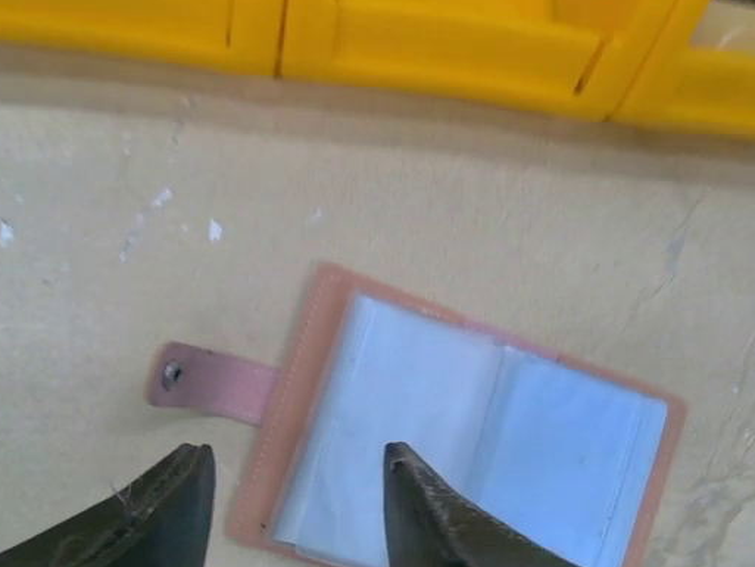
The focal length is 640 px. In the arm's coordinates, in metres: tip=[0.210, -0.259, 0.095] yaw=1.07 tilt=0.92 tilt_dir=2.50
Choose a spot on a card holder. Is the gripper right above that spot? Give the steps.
Card holder: at (546, 435)
Where the gripper would land: (265, 438)
Offset right in the picture: about 0.109 m
Offset up in the picture: about 0.000 m
Picture right, in the arm's axes = (cos(yaw), sin(yaw)) = (cos(1.07), sin(1.07)) = (0.480, 0.877)
Picture up, in the arm's axes = (-sin(yaw), cos(yaw)) = (-0.877, 0.480)
Move = offset right * picture right + offset up * picture up = 0.109 * (0.480, 0.877) + 0.000 * (-0.877, 0.480) = (0.052, 0.096) m
New position = tip + move = (0.210, -0.259) + (0.052, 0.096) = (0.262, -0.163) m
Length of the move = sqrt(0.052^2 + 0.096^2) = 0.109 m
Lined up (within 0.02 m)? 0.109 >= 0.02, so no
